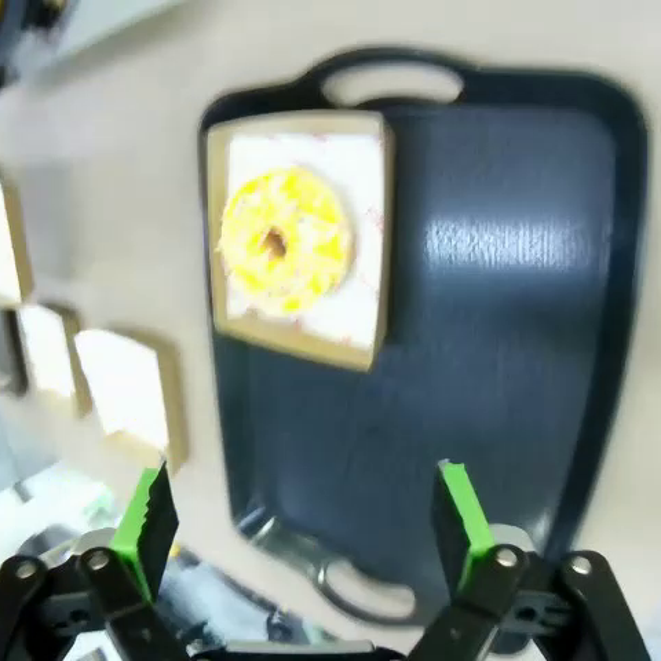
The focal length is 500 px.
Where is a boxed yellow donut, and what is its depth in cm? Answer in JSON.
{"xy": [298, 179], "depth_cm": 28.1}
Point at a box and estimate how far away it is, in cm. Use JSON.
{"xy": [340, 145], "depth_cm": 26.0}
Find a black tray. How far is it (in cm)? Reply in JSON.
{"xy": [497, 372], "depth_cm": 27.6}
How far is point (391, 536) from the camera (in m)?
0.36
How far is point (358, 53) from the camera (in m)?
0.23
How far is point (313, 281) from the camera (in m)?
0.29
